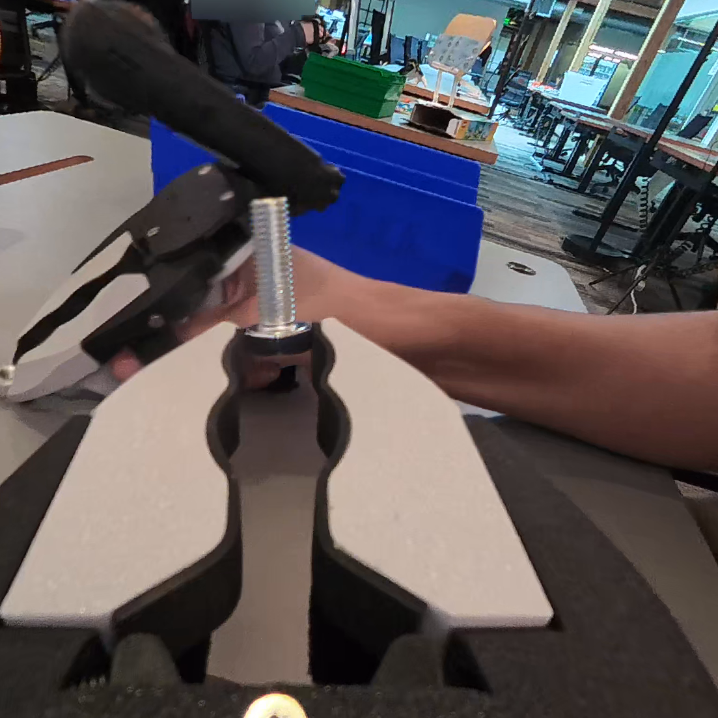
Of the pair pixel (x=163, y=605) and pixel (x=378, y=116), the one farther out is pixel (x=378, y=116).
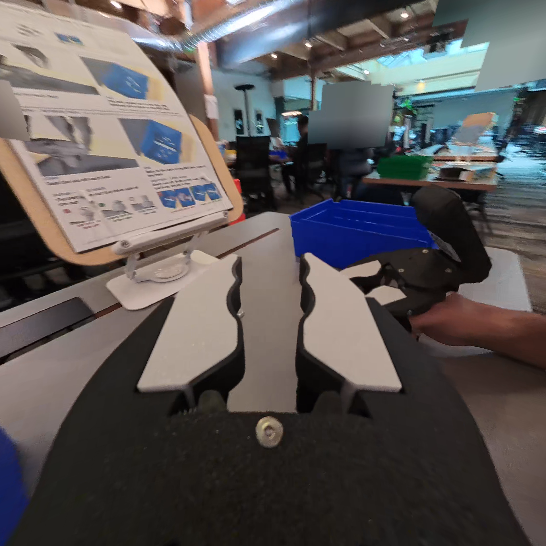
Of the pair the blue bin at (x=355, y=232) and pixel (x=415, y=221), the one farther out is pixel (x=415, y=221).
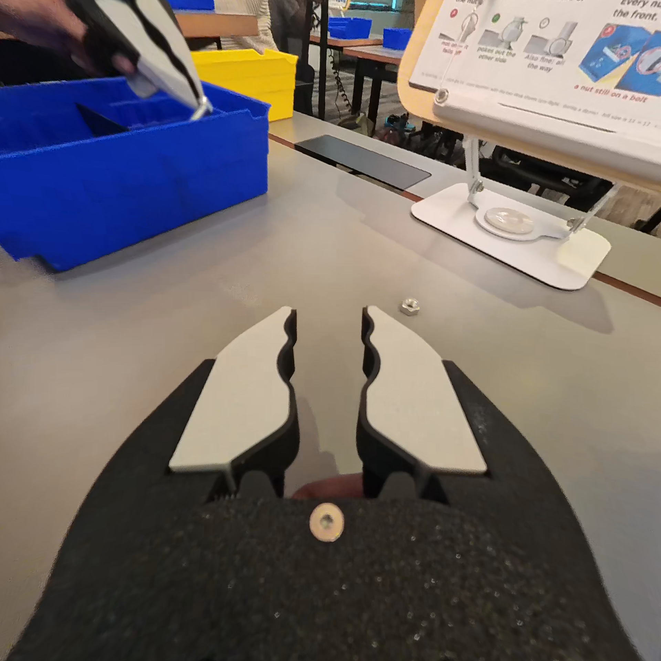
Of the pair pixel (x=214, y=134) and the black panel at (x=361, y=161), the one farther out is the black panel at (x=361, y=161).
